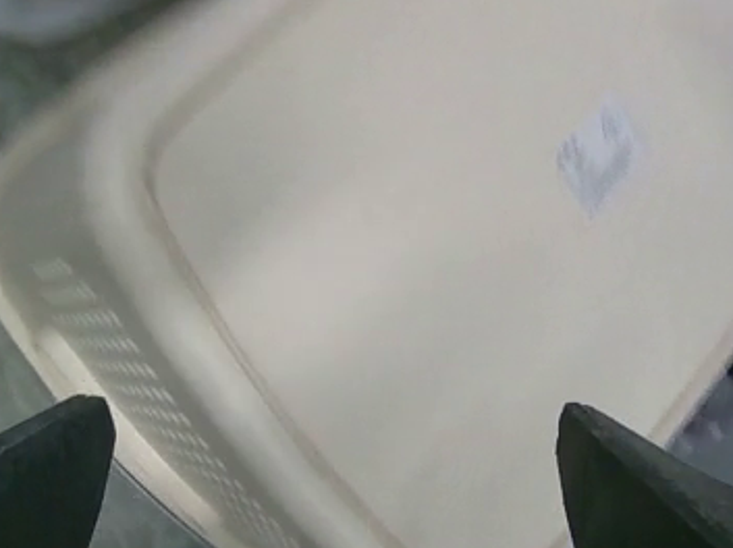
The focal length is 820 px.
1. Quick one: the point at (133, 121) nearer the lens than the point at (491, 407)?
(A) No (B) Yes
(B) Yes
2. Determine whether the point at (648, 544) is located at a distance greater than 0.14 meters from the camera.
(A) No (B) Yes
(A) No
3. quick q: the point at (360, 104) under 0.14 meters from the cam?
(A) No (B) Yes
(A) No
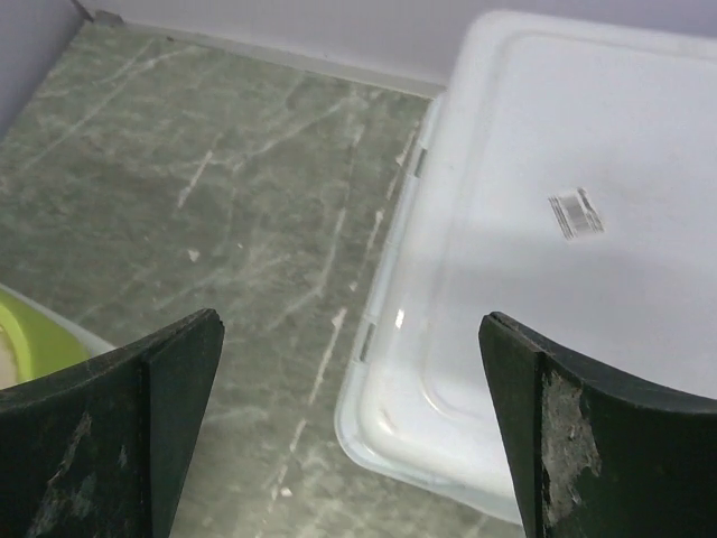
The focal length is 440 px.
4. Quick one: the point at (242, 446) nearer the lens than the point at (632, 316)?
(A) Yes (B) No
(B) No
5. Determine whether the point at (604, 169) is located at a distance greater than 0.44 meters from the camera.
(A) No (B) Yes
(A) No
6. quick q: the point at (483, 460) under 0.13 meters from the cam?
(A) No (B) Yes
(A) No
